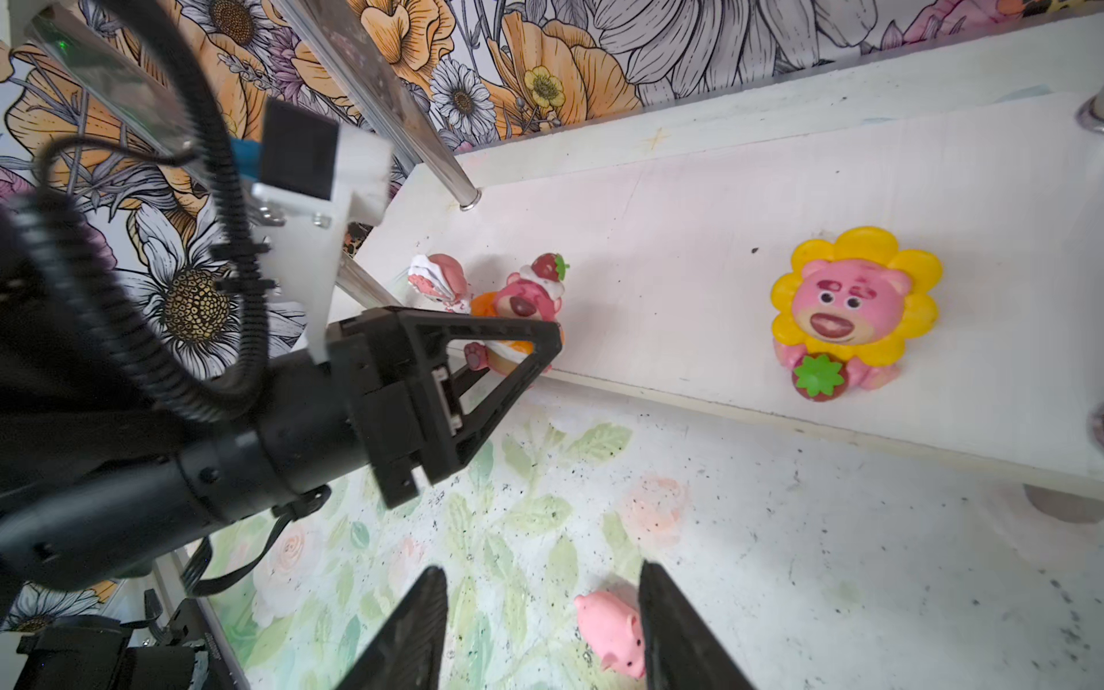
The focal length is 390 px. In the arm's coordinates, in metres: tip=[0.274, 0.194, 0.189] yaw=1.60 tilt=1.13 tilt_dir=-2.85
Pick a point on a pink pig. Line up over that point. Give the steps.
Pink pig: at (611, 628)
Where the gripper would land: (684, 618)
Gap right in the image ≈ -0.037 m
Gap up in the image ≈ -0.005 m
Image right, in the arm's axes = (cos(yaw), sin(yaw)) = (cos(1.60), sin(1.60)) = (-0.029, 1.000)
Image up, in the arm's axes = (-sin(yaw), cos(yaw)) = (-1.000, -0.029)
Move = gap right · image right + gap up · image up = -0.037 · (-0.029, 1.000) + (-0.005) · (-1.000, -0.029) = (0.006, -0.037) m
New position = tip + move = (0.274, 0.194) + (0.006, -0.037) = (0.280, 0.157) m
Length of the move = √(0.006² + (-0.037)²) = 0.037 m
Lined up to begin with (within 0.02 m)? 0.037 ≥ 0.02, so no
